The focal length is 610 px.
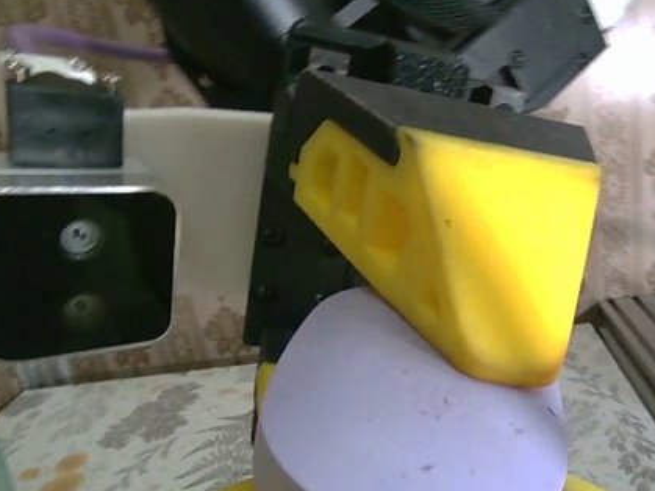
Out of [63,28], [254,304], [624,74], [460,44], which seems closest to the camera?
[254,304]

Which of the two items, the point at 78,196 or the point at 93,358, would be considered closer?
the point at 78,196

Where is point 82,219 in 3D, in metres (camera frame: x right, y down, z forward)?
(-0.053, -0.005, 0.140)

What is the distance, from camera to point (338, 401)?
0.243ft

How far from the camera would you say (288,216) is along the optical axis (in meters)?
0.151

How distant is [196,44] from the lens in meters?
0.207

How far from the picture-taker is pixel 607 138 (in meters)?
0.670

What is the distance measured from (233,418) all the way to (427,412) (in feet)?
1.927

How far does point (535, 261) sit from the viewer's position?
0.083 m

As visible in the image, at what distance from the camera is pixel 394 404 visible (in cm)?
7.4

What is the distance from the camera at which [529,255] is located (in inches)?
3.26

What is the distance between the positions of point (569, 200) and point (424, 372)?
0.033 metres

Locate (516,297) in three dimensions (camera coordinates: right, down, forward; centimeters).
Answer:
(2.6, 0.7, 8.1)

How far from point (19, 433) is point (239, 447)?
28.0 centimetres

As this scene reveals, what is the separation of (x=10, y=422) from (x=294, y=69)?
2.333 ft

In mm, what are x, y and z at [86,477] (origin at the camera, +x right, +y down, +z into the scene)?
(-223, 216, 577)

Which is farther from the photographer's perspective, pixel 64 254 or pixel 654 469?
pixel 654 469

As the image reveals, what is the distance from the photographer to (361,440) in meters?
0.068

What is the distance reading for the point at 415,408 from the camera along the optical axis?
7.3cm

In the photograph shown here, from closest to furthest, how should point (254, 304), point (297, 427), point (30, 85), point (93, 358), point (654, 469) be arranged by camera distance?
point (297, 427) < point (30, 85) < point (254, 304) < point (654, 469) < point (93, 358)

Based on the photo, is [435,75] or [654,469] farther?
[654,469]

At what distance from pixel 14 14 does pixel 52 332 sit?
69.9 cm

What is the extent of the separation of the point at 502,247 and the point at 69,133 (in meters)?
0.100
